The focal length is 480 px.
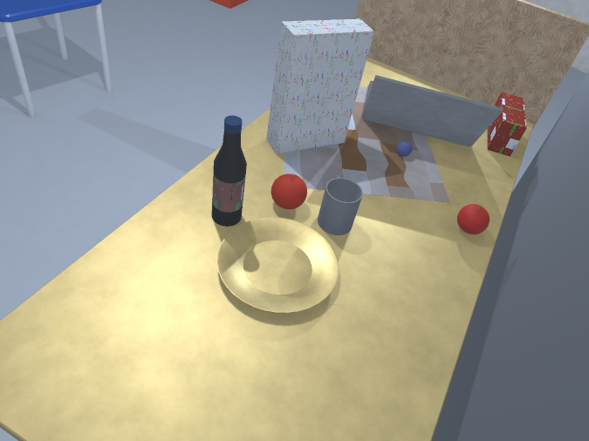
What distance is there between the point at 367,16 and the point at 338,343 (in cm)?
117.7

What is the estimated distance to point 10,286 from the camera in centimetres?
156.7

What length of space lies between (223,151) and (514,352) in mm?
579

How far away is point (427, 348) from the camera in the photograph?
829mm

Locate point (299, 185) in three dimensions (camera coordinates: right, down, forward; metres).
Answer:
(0.011, -0.072, 0.982)

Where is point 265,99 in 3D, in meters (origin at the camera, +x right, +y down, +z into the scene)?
(-0.153, -0.646, 2.571)

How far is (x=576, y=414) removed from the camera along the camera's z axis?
0.44 meters

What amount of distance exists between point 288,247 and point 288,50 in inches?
15.79

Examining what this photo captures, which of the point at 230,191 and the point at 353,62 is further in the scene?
the point at 353,62

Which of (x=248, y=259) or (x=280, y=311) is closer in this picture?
(x=280, y=311)

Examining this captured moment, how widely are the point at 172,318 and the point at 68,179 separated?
4.492 feet

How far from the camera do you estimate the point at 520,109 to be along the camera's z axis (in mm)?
1299

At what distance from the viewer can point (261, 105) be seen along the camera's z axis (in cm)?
252.9

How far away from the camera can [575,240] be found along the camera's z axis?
2.280 ft

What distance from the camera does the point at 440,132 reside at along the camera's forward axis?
1274 millimetres

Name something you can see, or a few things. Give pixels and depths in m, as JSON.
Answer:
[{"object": "mug", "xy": [337, 211], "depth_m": 0.942}, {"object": "plate", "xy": [277, 265], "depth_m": 0.906}, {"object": "box", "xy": [507, 125], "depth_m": 1.243}]

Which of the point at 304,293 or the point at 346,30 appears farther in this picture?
the point at 346,30

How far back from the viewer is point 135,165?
205.5 centimetres
